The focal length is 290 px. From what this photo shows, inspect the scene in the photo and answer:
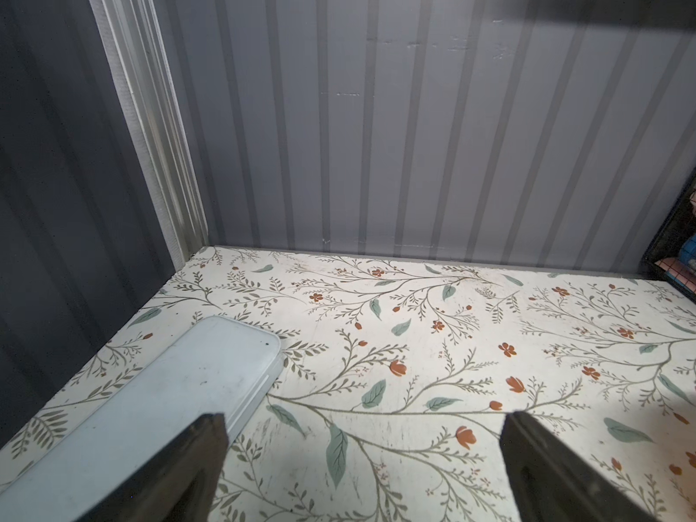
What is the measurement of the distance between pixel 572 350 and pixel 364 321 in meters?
0.214

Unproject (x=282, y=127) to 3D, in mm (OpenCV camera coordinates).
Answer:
(-85, -165, 390)

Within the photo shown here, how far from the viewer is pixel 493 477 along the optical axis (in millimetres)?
198

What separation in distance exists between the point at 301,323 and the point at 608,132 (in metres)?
0.427

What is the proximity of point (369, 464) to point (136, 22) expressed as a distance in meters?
0.473

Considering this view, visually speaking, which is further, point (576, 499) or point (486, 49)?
point (486, 49)

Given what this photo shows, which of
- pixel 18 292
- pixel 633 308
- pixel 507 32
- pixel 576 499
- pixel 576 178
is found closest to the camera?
pixel 576 499

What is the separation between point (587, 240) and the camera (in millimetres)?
422

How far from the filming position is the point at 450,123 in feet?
1.189

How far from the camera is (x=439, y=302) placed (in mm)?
346

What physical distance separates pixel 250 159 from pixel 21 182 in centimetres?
22.3

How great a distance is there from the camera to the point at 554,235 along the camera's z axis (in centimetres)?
42.3

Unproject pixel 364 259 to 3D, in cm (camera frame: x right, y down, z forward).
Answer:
(2.5, -0.2, 41.8)

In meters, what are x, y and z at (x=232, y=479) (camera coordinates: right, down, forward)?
(-0.077, 0.136, 0.198)

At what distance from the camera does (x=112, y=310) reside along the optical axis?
35.1 centimetres

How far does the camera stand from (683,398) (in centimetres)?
24.6

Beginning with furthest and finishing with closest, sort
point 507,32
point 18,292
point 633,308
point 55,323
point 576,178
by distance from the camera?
point 576,178
point 633,308
point 507,32
point 55,323
point 18,292

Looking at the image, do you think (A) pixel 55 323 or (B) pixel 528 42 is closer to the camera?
(A) pixel 55 323

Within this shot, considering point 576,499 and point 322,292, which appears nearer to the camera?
point 576,499

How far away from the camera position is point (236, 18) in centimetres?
33.7

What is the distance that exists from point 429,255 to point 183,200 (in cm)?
37.5

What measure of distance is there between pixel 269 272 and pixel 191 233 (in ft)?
0.535

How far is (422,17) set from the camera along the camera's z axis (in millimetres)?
315
